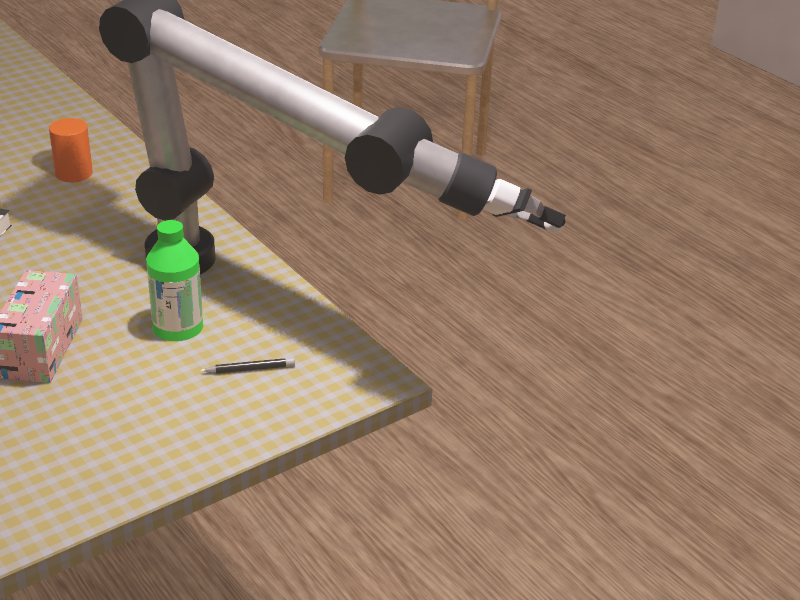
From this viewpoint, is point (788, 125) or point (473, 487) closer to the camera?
point (473, 487)

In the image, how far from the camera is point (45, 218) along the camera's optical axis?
1814mm

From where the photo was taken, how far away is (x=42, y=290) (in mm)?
1548

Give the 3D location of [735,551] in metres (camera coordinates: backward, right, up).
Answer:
(-2.558, 0.663, -0.497)

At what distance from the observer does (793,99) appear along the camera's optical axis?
167.90 inches

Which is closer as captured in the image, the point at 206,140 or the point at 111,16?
the point at 111,16

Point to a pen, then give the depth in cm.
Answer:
(251, 365), 153.9 cm

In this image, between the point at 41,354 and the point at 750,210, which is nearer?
the point at 41,354

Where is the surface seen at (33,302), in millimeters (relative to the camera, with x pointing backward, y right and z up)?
(-1527, -432, -3)

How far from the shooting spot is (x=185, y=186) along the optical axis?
5.348ft

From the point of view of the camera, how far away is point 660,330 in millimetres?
3166

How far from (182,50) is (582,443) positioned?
62.31 inches

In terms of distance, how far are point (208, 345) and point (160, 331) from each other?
6.2 cm

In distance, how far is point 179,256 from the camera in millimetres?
1533

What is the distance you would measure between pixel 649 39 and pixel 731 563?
8.416 feet

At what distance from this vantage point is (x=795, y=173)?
3.847 m

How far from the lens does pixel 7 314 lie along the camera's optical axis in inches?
59.26

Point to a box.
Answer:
[38, 325]

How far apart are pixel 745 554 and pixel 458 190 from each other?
1453 mm
